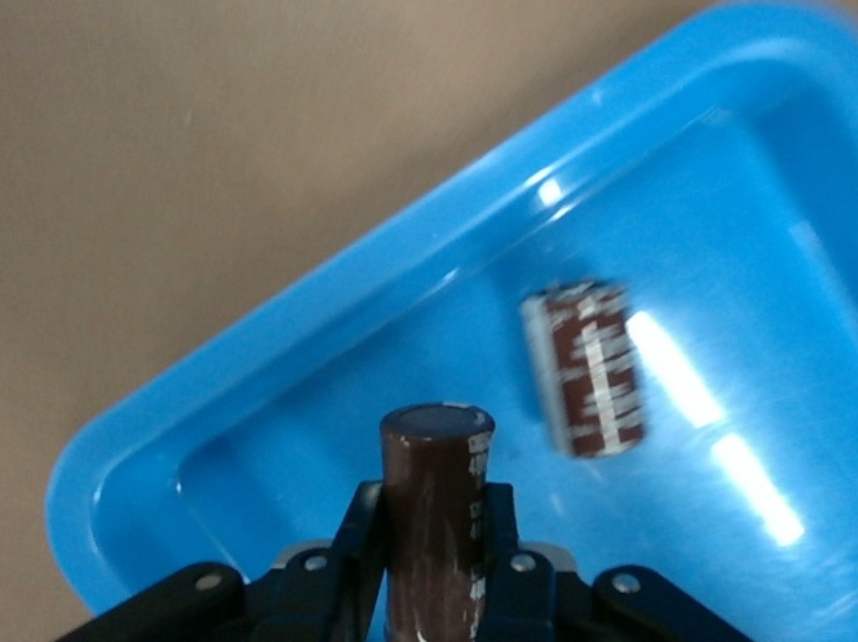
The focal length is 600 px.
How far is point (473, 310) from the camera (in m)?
0.186
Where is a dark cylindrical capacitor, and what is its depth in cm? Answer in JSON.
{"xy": [581, 348], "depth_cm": 15.9}
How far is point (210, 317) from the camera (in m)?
0.191
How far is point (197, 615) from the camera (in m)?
0.102
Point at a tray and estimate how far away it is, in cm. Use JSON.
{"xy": [749, 176], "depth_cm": 18.1}
